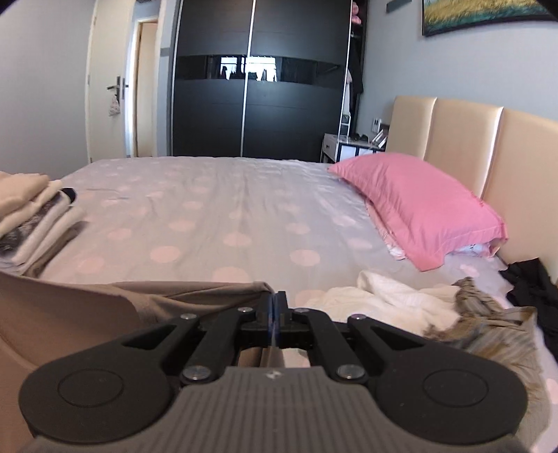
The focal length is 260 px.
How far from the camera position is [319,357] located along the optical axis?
0.067 m

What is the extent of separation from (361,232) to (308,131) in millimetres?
1733

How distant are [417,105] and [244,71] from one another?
1488 millimetres

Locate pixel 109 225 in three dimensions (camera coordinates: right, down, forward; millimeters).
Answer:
(-470, -32, 651)

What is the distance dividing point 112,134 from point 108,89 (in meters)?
0.411

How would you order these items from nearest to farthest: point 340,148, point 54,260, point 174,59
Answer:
point 54,260
point 340,148
point 174,59

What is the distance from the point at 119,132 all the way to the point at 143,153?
37.5 centimetres

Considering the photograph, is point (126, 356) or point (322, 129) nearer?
point (126, 356)

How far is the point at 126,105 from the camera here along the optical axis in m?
1.717

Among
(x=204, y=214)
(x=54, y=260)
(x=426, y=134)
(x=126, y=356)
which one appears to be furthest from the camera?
(x=426, y=134)

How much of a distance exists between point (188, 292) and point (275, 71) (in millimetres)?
2312

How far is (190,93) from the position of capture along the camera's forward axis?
2003 millimetres

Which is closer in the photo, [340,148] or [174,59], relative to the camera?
[340,148]

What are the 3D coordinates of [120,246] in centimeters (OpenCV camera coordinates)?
(-37.5, 2.4, 56.9)

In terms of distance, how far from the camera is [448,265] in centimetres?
61.7

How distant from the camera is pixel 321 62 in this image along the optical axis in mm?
1917

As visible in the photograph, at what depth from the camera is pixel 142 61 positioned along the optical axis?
70.55 inches

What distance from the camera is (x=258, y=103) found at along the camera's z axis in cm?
209.0

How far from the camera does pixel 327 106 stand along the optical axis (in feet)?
6.940

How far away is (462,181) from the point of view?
859 millimetres

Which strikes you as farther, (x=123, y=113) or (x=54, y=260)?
(x=123, y=113)

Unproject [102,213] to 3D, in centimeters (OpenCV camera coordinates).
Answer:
(-55.3, -7.7, 71.9)

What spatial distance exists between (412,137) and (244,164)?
925 mm
